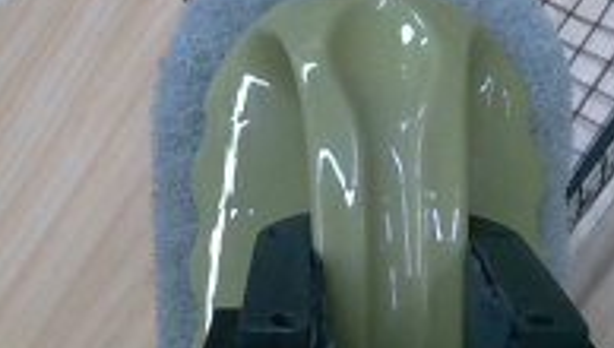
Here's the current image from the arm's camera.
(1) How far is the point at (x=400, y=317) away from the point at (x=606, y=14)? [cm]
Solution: about 24.8cm
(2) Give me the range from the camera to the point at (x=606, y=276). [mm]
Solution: about 267mm
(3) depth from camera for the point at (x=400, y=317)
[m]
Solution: about 0.087m
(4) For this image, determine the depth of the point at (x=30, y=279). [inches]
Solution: about 14.7in
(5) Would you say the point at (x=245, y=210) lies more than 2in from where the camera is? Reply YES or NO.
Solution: YES
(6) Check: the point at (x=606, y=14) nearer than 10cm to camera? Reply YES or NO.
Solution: NO
